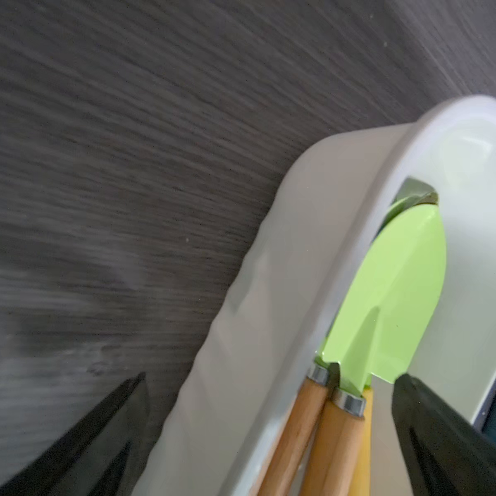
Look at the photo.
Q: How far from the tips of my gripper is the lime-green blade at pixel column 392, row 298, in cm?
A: 9.9 cm
